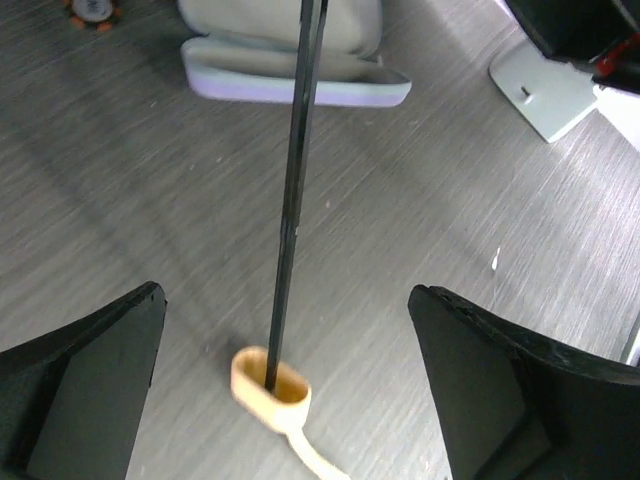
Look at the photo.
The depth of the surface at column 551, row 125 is 45.7 centimetres.
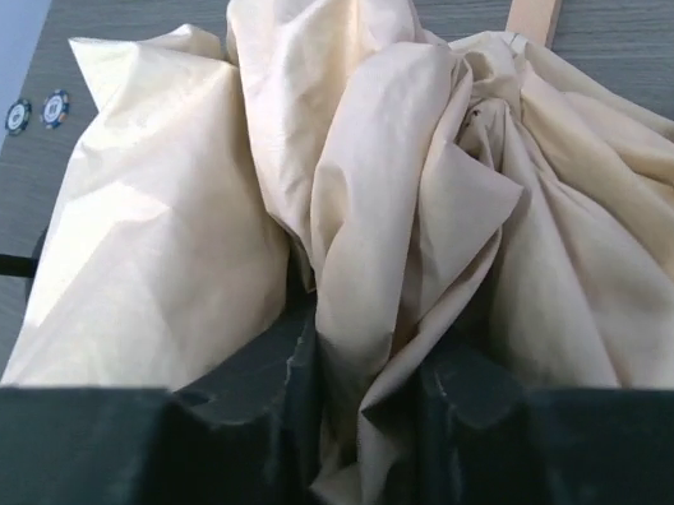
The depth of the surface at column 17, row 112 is 57.9 centimetres.
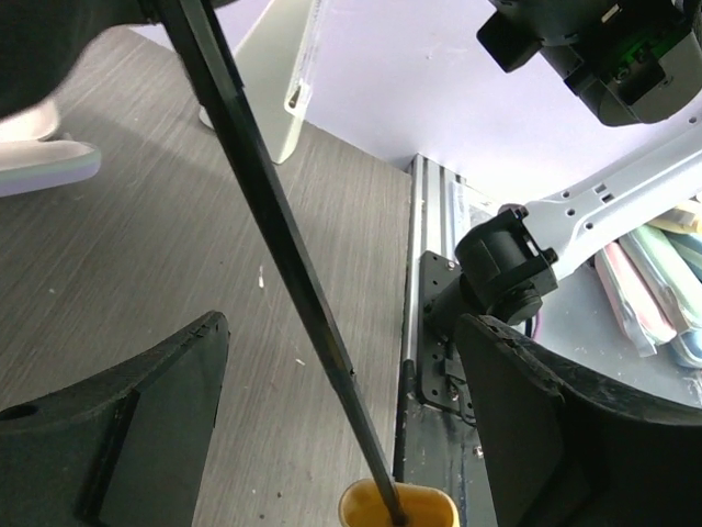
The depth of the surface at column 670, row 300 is 64.9 centimetres.
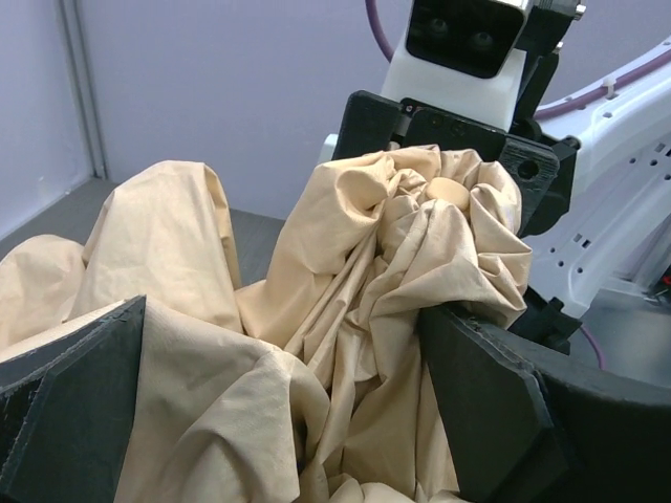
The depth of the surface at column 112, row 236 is 15.7 centimetres.
